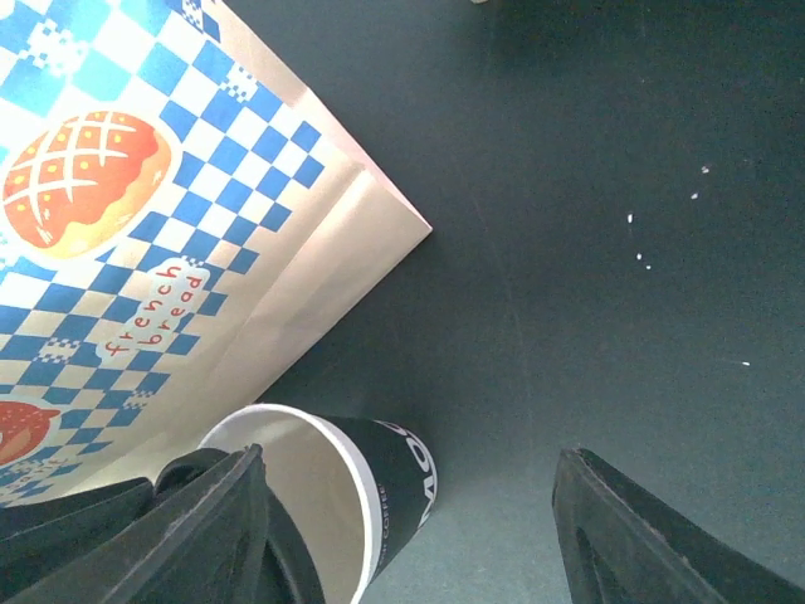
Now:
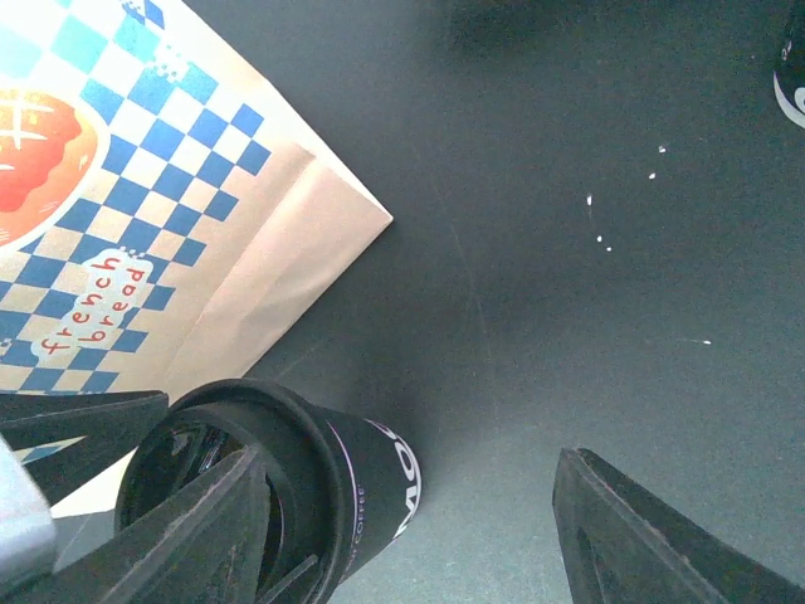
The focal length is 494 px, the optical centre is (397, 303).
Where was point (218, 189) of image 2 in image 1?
[274, 201]
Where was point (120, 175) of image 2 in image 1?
[187, 189]
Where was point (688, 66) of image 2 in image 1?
[734, 86]
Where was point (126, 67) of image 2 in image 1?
[202, 89]
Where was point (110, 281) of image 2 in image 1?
[170, 288]
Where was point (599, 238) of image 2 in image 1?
[639, 256]
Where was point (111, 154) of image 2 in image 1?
[182, 169]
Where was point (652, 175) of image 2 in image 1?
[694, 195]
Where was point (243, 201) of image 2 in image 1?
[295, 213]
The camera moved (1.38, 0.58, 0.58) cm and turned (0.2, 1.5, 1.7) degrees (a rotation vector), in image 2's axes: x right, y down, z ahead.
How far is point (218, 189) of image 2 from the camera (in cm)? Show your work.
Match in image 1: (274, 201)
Lens distortion: small
Corrected for the turn = (274, 201) rotated by (-0.2, -1.5, -1.7) degrees = (257, 206)
Shift in x = 257 - 218 = 39 px
Pixels from centre = 257 - 397 = -140 px
Depth = (focal length · move right - pixels from centre · move ahead) / shift = (494 · 1.38 - (-140) · 0.58) / 39 = (681.72 - (-81.2)) / 39 = 762.92 / 39 = 19.6 cm
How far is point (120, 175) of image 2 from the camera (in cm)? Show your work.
Match in image 1: (187, 189)
Lens distortion: small
Corrected for the turn = (187, 189) rotated by (-0.2, -1.5, -1.7) degrees = (168, 196)
Shift in x = 168 - 120 = 48 px
Pixels from centre = 168 - 397 = -229 px
Depth = (focal length · move right - pixels from centre · move ahead) / shift = (494 · 1.38 - (-229) · 0.58) / 48 = (681.72 - (-132.82)) / 48 = 814.54 / 48 = 17.0 cm
